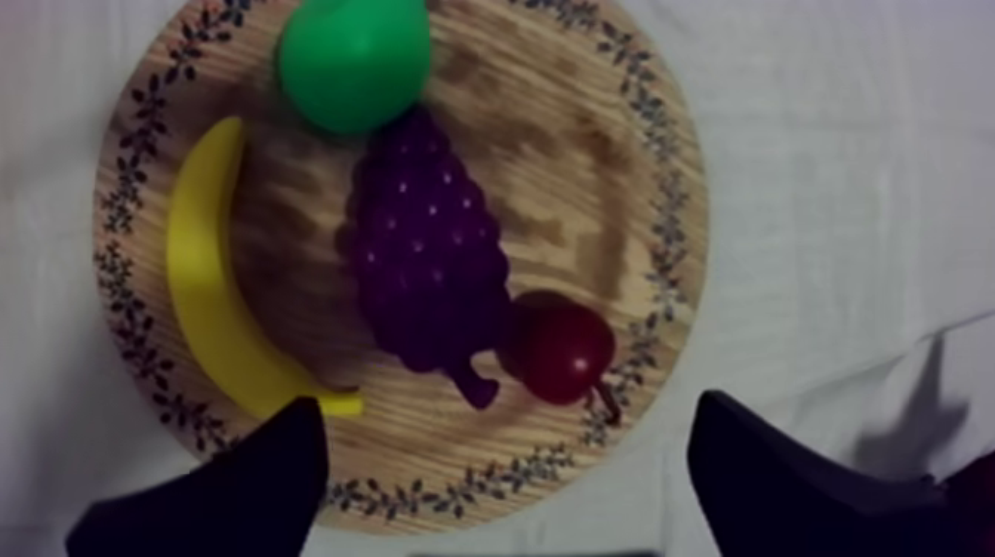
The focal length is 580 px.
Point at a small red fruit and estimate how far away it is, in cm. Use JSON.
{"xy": [560, 348], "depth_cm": 25.9}
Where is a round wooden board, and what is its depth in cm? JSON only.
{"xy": [593, 162], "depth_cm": 29.1}
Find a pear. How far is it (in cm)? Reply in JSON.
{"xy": [357, 61], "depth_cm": 20.9}
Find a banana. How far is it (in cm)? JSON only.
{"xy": [208, 282], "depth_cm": 23.1}
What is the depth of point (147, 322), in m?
0.25
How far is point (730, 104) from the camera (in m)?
0.31
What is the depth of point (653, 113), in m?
0.29
